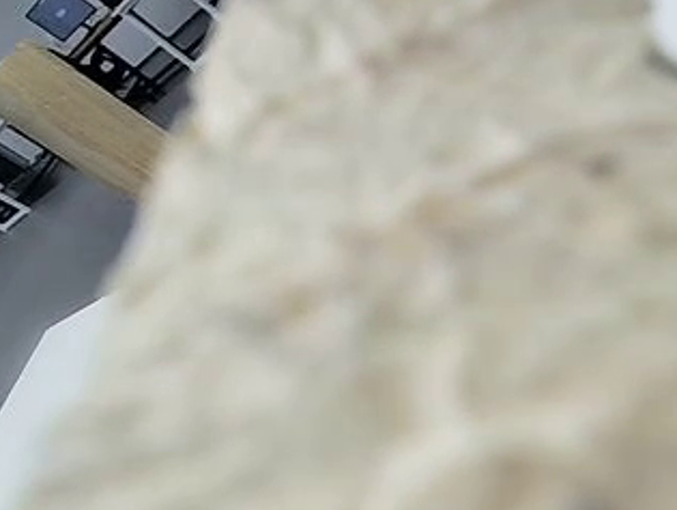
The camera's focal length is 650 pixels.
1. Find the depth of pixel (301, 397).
5.5 cm.
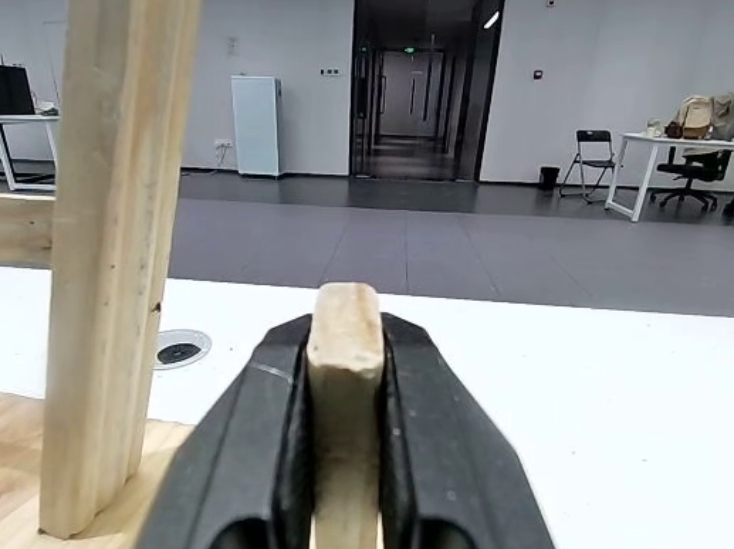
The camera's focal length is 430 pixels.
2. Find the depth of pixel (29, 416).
22.9 cm.
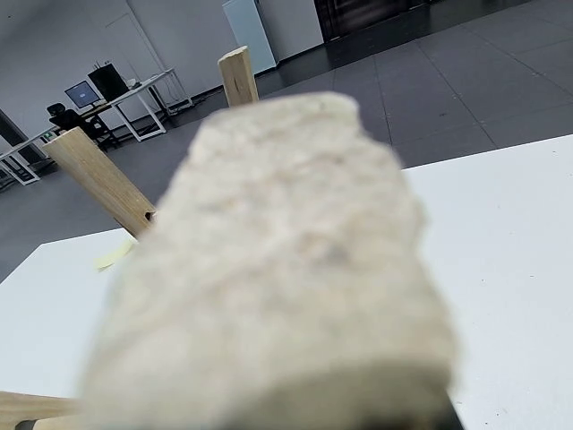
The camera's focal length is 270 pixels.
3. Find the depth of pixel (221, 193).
6.7 cm.
